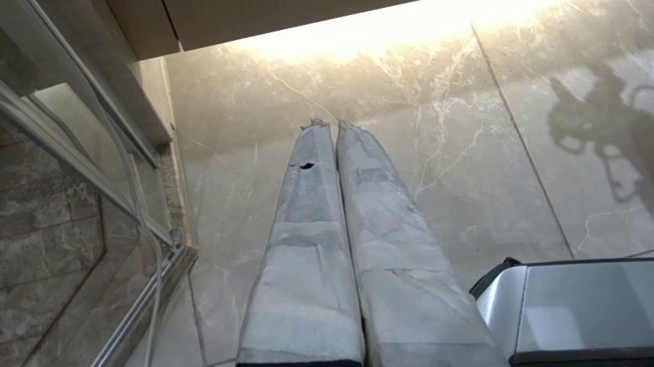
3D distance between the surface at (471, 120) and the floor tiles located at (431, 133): 74 mm
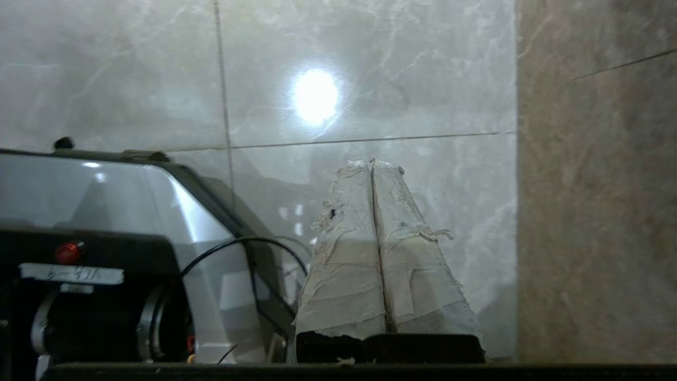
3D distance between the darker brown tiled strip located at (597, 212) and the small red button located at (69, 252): 717 mm
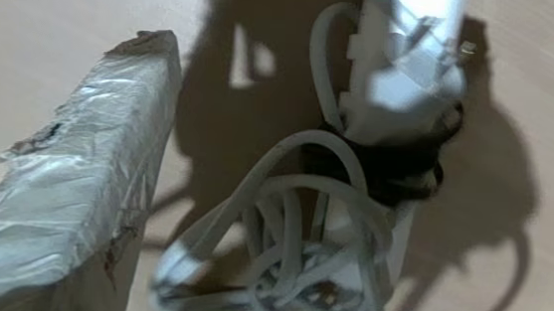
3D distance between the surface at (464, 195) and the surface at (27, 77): 163 mm
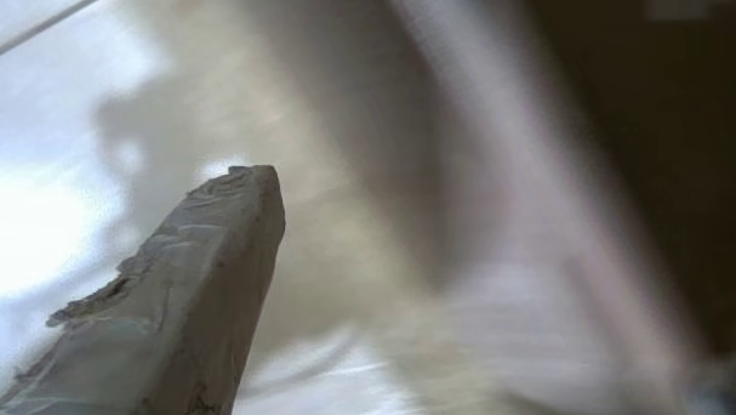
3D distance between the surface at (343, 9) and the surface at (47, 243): 219 mm
